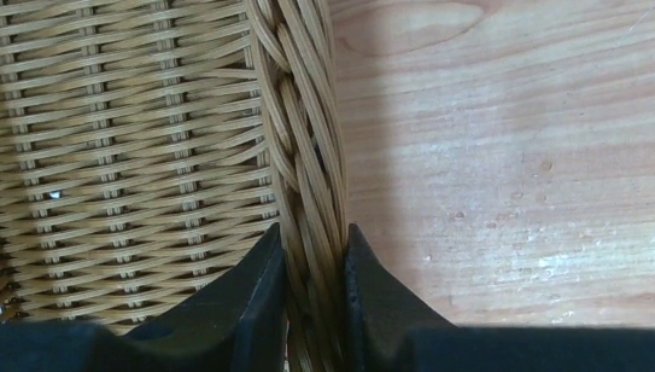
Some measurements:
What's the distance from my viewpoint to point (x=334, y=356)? Around 12.2 cm
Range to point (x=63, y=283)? Around 18.6 cm
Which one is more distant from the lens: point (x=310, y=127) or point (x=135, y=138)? Point (x=135, y=138)
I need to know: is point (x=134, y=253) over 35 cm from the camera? No
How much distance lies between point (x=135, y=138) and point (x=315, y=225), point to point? Around 8.3 cm
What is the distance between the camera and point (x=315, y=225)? Around 11.8 cm
